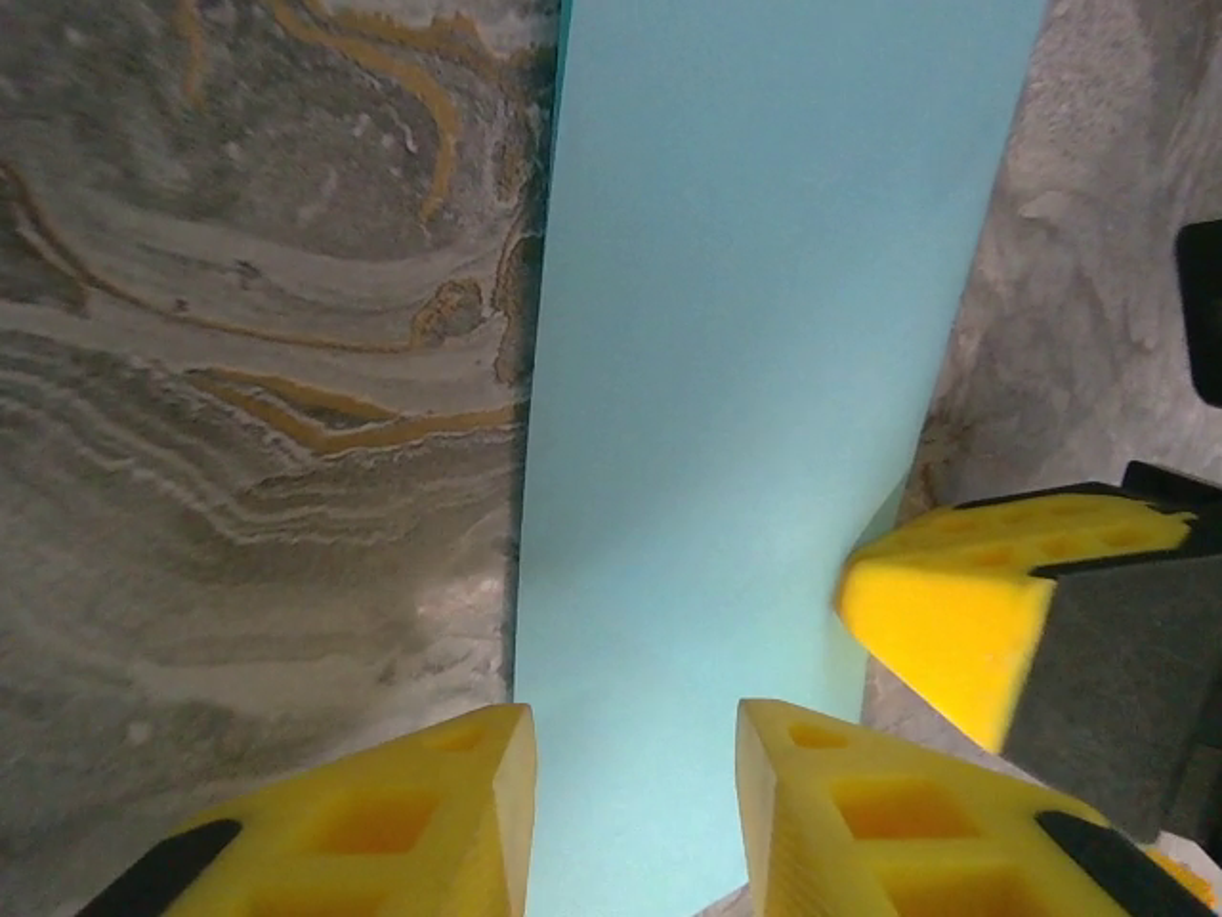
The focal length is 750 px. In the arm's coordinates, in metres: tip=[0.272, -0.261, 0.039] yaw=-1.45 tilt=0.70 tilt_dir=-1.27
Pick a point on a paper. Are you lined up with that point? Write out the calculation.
Paper: at (745, 344)
Spot straight below the gripper: (524, 654)
Error right in the image ≈ 0.042 m
Error up in the image ≈ 0.041 m
Image right, in the arm's axes = (cos(yaw), sin(yaw)) = (cos(-1.45), sin(-1.45)) = (0.121, -0.993)
Image up, in the arm's axes = (-sin(yaw), cos(yaw)) = (0.993, 0.121)
Move = error right × image right + error up × image up = 0.042 × (0.121, -0.993) + 0.041 × (0.993, 0.121) = (0.046, -0.037) m
Goal = tip + move = (0.272, -0.261) + (0.046, -0.037) = (0.318, -0.298) m
Distance to move = √(0.046² + (-0.037)²) = 0.059 m
Lined up (within 0.02 m)? 0.059 ≥ 0.02, so no
